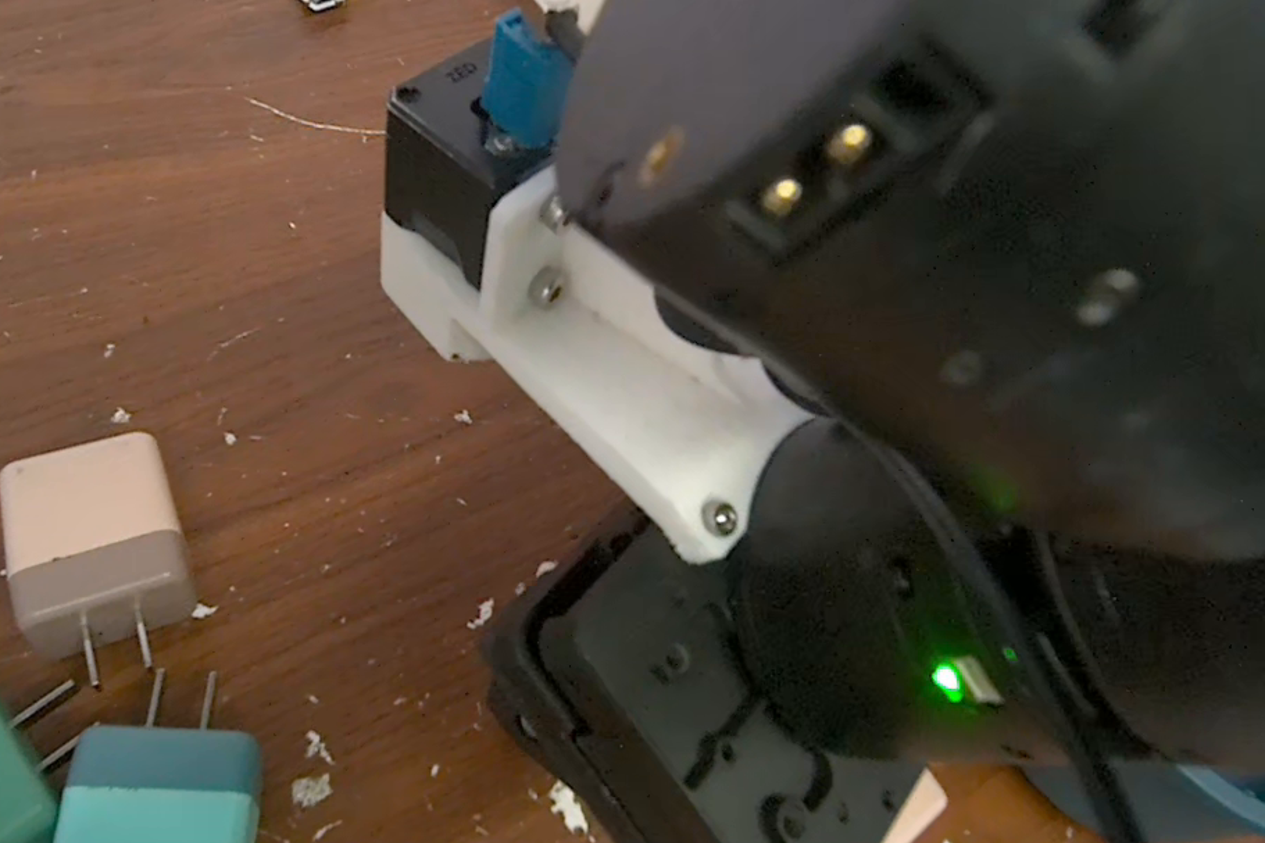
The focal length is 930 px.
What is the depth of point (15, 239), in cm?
31.0
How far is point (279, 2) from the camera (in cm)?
39.1
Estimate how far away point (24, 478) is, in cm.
24.4
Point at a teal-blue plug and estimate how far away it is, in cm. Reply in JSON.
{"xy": [163, 789], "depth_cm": 21.3}
